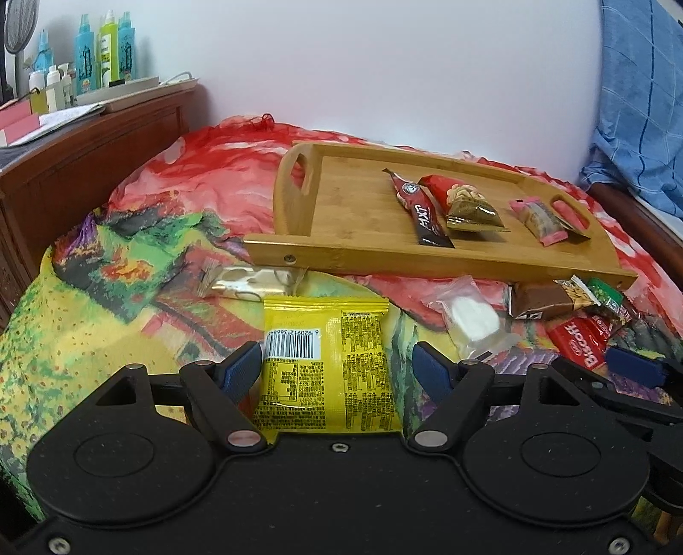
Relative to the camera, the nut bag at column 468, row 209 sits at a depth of 25.6 centimeters.
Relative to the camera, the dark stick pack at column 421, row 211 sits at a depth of 26.1 centimeters.
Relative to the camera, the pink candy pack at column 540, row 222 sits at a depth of 28.5 centimeters.
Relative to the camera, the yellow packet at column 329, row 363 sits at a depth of 15.9 centimeters.
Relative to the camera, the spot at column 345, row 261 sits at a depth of 21.6 centimeters.
